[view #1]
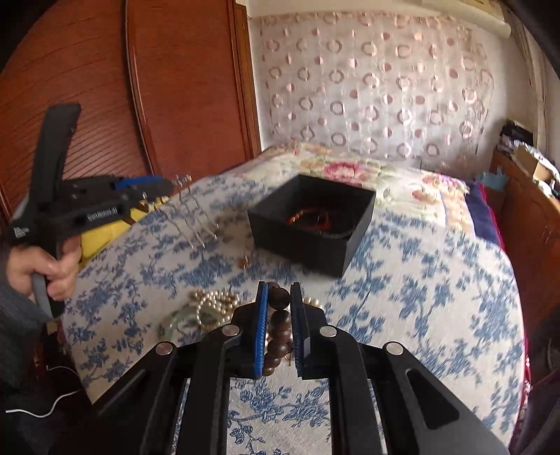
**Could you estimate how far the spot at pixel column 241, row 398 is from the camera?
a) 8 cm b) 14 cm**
b

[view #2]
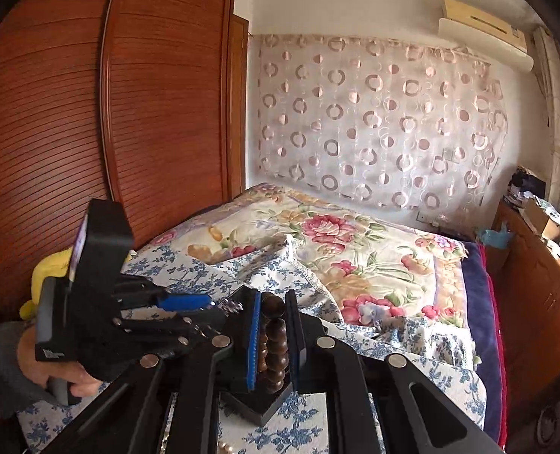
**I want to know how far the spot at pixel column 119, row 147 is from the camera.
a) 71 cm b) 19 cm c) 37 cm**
a

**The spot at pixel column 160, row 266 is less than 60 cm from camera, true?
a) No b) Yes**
b

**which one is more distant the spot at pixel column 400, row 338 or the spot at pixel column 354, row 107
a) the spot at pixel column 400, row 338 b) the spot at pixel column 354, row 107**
b

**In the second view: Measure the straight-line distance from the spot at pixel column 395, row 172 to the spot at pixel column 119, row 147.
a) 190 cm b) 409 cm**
a

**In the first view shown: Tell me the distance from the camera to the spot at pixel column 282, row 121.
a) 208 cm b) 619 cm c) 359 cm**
a

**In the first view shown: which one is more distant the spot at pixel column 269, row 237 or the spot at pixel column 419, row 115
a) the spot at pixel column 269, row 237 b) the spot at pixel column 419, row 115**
b

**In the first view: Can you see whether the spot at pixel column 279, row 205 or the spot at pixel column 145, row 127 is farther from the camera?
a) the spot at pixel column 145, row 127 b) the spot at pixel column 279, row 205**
a

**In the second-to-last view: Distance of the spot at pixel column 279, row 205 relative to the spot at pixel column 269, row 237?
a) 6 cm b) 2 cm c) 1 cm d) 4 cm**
a

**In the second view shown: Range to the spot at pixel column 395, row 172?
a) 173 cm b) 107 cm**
a

